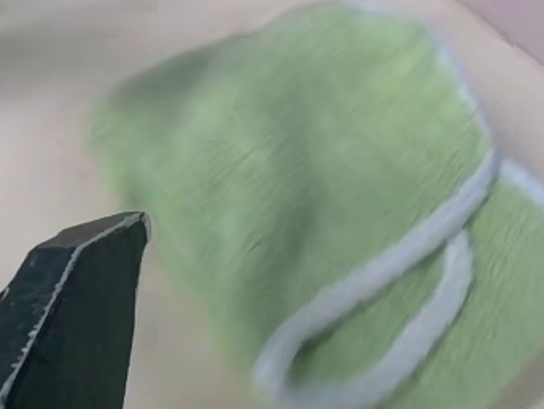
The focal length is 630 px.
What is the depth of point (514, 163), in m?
0.278
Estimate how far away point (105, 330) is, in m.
0.081
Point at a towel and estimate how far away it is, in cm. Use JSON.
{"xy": [326, 183], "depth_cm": 26.0}
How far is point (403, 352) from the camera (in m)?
0.225
